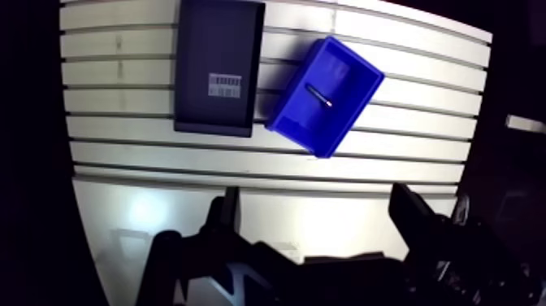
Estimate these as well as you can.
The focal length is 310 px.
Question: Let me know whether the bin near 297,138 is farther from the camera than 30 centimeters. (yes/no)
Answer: Yes

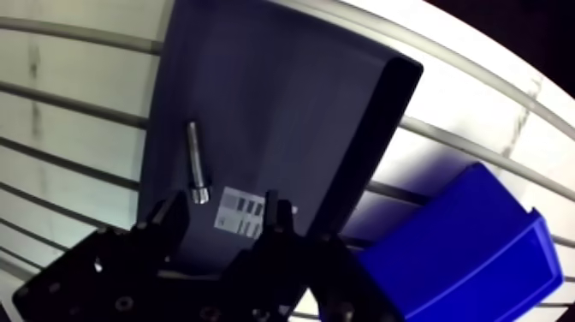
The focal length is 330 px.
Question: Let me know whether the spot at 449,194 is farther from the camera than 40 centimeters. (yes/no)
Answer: No

